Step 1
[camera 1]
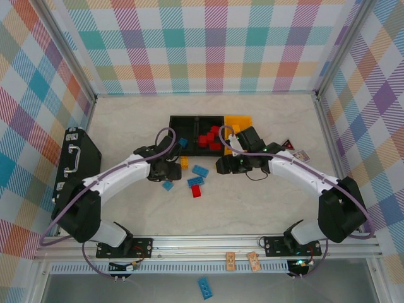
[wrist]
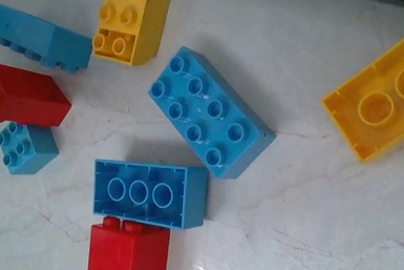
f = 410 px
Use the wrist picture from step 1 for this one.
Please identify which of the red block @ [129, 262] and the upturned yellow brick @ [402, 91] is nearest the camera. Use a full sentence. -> The red block @ [129, 262] and the upturned yellow brick @ [402, 91] differ in depth, and the closer of them is the upturned yellow brick.
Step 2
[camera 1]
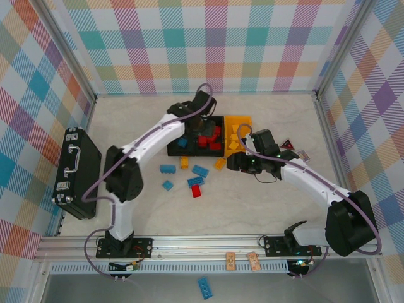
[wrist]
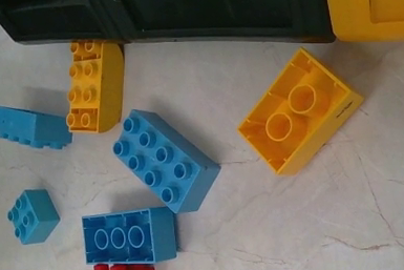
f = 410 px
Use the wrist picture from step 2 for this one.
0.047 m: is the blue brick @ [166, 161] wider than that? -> No.
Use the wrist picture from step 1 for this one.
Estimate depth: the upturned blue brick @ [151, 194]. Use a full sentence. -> Relative to the camera, the upturned blue brick @ [151, 194] sits at a depth of 0.220 m.
